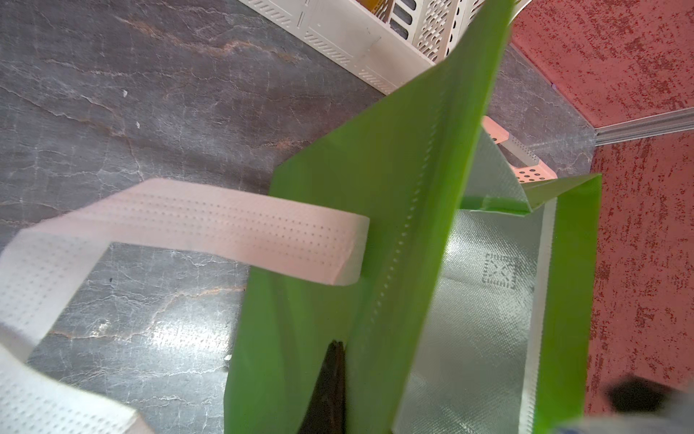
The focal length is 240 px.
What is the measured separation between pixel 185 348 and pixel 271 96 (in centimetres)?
28.5

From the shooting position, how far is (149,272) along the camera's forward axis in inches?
9.83

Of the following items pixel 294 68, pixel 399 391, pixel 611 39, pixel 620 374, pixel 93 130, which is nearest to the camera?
pixel 399 391

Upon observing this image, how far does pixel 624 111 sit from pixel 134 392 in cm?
102.3

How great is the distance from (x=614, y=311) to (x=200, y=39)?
910mm

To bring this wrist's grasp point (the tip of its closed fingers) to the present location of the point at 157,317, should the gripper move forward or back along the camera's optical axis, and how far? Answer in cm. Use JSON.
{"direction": "forward", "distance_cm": 15.8}

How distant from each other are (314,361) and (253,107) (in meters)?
0.268

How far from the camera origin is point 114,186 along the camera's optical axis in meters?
0.237

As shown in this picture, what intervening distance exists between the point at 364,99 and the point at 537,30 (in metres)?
0.404

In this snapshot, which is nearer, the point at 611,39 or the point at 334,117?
the point at 334,117

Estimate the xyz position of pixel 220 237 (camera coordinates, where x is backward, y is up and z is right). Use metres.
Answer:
(-0.099, -0.008, -0.050)

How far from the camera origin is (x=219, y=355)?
0.278m

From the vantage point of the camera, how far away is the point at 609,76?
50.8 centimetres

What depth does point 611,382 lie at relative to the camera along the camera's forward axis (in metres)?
0.525

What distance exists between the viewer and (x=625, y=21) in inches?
16.20

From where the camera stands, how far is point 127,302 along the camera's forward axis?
24.3 centimetres

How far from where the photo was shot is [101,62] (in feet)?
0.755

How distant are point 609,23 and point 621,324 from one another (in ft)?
1.881

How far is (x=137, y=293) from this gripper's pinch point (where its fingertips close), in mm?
259

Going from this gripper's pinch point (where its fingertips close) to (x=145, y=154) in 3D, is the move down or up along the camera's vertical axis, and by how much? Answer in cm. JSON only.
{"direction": "up", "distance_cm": 10.8}

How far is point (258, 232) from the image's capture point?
99 mm

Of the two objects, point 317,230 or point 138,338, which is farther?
point 138,338

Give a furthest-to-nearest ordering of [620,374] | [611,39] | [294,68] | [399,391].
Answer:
[620,374], [611,39], [294,68], [399,391]

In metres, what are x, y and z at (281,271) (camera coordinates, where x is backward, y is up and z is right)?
(-0.098, -0.021, -0.025)

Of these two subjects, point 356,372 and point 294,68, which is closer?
point 356,372

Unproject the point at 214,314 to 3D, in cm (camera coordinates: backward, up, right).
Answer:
(-27.5, -10.5, -14.7)

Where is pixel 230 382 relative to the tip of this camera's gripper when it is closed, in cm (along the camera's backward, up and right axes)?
(-16.5, -11.7, -12.2)
